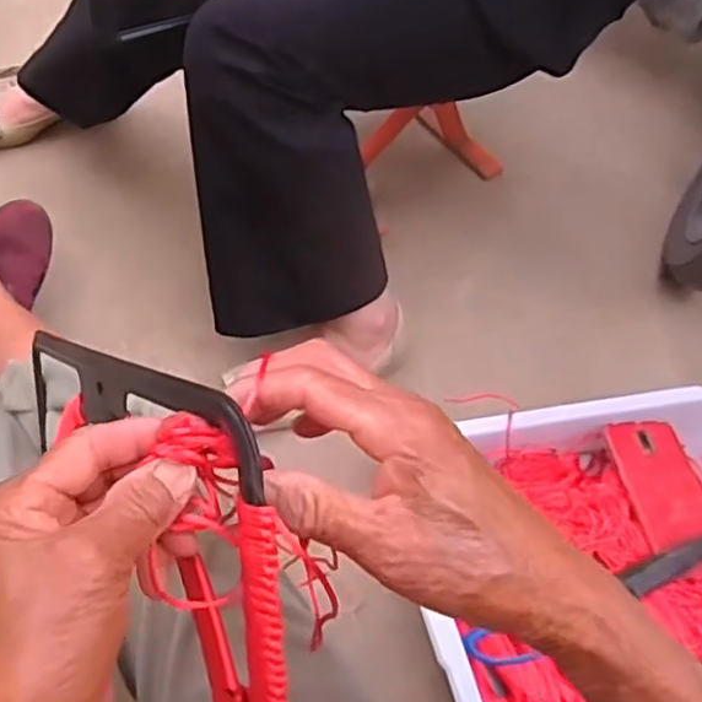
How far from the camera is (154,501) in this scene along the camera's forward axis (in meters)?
0.280

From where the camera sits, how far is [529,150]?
117.8 cm

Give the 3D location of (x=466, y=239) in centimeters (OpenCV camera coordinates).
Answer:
(16.0, -18.2, 122.0)

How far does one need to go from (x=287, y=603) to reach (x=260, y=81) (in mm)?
407

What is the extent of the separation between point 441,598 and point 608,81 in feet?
3.690

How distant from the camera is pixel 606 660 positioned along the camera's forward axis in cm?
30.4

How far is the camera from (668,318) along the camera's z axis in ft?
3.838

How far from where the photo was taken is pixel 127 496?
27.4 cm

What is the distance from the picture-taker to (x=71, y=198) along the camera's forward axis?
3.195 ft

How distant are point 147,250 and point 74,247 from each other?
0.332 ft

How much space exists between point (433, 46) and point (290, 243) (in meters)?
0.227

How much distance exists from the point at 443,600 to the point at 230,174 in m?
0.485

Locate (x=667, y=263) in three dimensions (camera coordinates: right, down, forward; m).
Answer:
(0.408, -0.135, 1.160)

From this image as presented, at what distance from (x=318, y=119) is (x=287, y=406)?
1.404 feet

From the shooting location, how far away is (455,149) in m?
1.172

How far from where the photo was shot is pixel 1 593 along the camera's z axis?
0.805 feet

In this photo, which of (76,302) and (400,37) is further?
(76,302)

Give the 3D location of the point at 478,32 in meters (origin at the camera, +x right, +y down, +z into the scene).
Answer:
(0.104, -0.284, 0.673)

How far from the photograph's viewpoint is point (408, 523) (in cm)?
30.0
